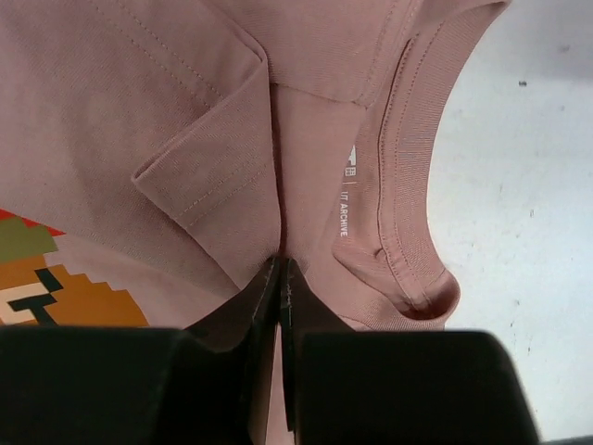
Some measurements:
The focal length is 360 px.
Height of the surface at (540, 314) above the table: 0.000 m.
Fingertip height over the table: 0.036 m.
